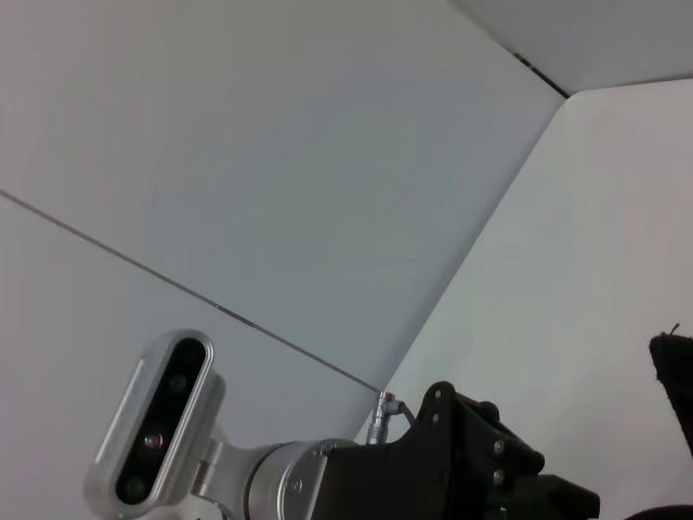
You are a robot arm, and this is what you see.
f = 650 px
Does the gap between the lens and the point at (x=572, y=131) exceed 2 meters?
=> No
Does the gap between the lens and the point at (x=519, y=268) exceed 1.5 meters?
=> No
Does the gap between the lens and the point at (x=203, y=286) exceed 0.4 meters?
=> Yes
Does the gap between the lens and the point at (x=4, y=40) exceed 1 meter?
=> No
